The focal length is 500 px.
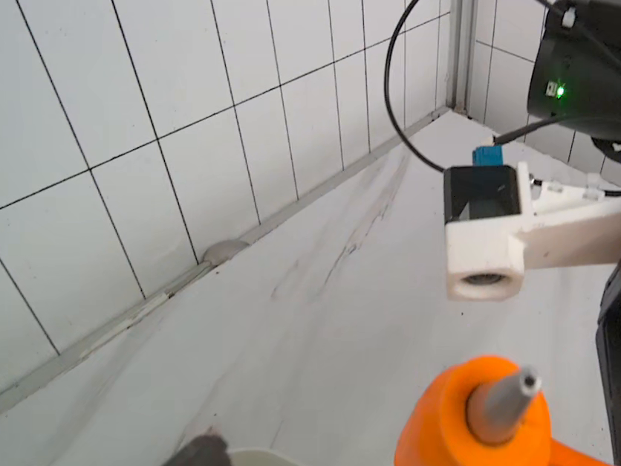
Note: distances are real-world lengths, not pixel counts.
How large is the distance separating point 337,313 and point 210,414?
12.8cm

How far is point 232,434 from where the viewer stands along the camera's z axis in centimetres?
44.2

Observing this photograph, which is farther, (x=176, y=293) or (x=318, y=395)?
(x=176, y=293)

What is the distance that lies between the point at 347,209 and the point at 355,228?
0.035 metres

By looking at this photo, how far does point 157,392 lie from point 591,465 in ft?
1.308

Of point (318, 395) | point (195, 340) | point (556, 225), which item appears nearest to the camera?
point (556, 225)

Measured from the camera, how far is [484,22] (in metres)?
0.677

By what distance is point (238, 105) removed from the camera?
54.9cm

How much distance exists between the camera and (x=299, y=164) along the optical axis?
0.642 meters

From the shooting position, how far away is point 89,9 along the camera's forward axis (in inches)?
16.76

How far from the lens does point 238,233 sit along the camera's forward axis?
0.623 metres

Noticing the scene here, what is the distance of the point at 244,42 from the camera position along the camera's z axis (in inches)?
20.49

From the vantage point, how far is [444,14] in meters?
0.683

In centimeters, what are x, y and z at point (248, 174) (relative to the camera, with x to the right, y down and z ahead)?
(-6.2, -6.4, 59.8)

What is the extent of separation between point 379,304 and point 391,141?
10.82 inches

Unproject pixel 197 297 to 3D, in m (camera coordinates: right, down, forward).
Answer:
(-0.099, 0.055, 0.542)

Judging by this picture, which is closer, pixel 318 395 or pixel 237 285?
pixel 318 395

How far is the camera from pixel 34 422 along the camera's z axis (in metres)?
0.479

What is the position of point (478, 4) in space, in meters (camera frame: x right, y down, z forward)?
(0.241, -0.314, 0.669)

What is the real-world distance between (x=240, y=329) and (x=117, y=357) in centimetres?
9.8

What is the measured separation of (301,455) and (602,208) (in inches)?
12.96

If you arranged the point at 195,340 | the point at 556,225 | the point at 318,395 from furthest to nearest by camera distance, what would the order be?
the point at 195,340
the point at 318,395
the point at 556,225
